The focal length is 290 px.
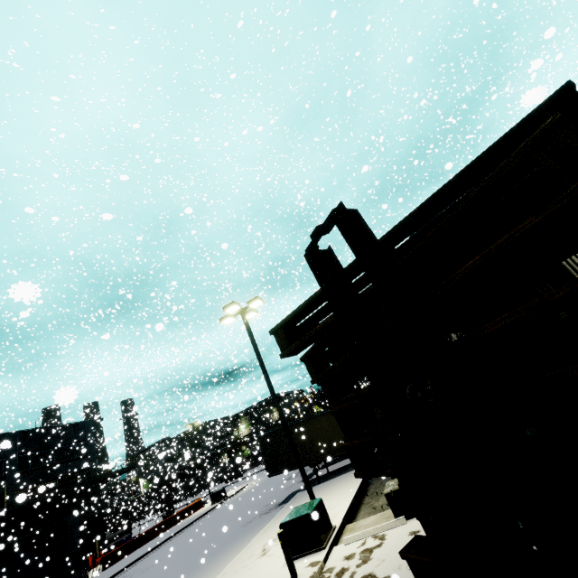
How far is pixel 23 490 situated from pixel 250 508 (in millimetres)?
21312

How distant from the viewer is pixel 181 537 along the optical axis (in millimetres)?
24609

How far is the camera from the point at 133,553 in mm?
26438

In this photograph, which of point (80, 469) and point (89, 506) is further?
point (80, 469)

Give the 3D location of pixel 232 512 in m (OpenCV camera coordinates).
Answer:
(-4.88, 19.32, 24.98)

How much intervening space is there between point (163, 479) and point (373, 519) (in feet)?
292

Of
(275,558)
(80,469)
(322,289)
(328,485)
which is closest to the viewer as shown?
(322,289)

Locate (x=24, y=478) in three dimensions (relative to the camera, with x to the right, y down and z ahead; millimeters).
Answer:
(-26808, 19201, 29328)

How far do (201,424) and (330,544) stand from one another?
7853cm

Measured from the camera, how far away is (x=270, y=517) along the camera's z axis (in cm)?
1767

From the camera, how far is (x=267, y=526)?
14680 millimetres

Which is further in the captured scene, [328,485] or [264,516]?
[264,516]

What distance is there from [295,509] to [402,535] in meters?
4.15

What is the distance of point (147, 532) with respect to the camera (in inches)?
1135

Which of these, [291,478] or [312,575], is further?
[291,478]

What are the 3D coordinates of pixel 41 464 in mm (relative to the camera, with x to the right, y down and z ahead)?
(-26629, 18937, 31156)

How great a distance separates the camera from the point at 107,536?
119 feet

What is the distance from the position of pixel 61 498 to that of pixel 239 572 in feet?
107

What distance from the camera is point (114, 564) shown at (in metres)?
25.2

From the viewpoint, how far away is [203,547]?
706 inches

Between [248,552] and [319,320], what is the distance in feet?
49.6

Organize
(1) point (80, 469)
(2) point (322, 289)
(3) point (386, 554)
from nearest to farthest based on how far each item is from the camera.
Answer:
1. (2) point (322, 289)
2. (3) point (386, 554)
3. (1) point (80, 469)

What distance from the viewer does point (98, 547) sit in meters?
31.4
